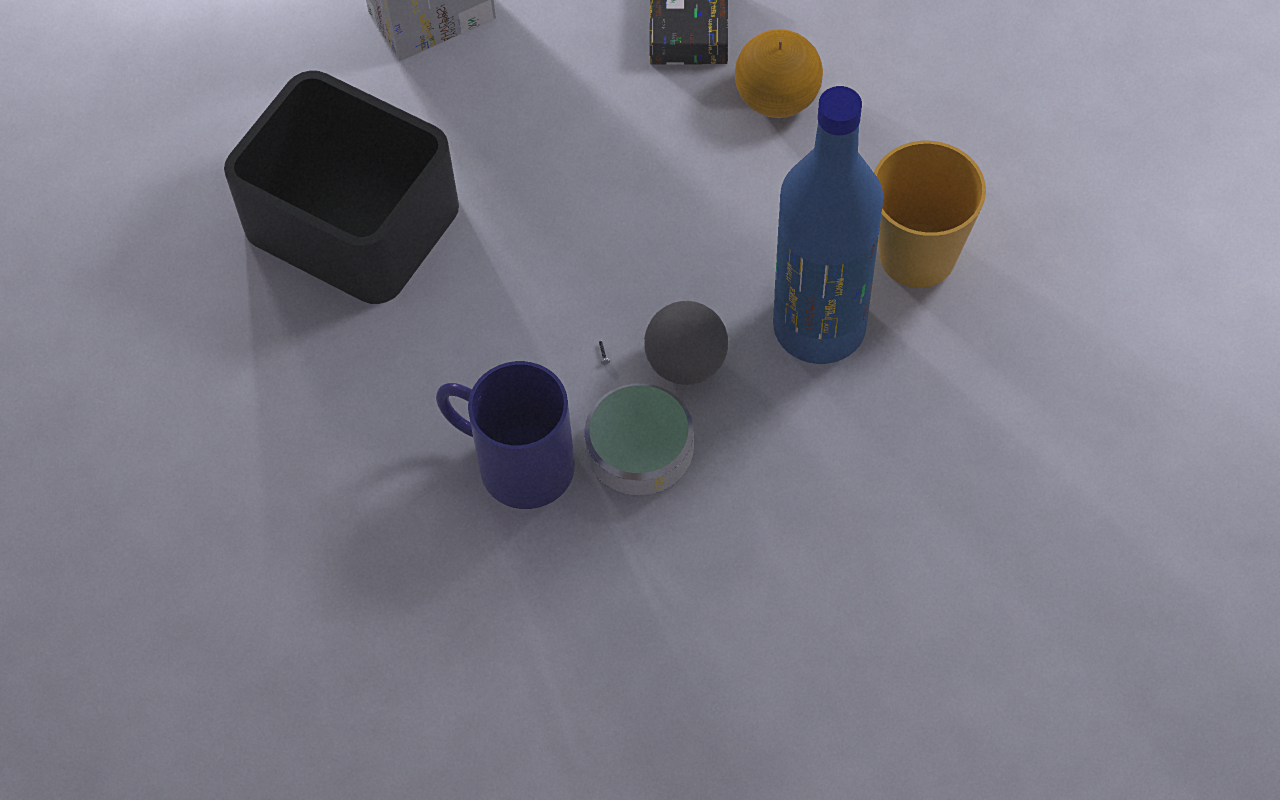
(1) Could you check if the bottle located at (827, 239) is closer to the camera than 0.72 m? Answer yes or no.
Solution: No
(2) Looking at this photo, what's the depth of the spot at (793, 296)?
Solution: 1.70 m
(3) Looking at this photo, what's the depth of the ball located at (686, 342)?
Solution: 1.72 m
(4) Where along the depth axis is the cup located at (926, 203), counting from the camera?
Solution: 1.81 m
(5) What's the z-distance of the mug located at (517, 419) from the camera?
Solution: 1.74 m
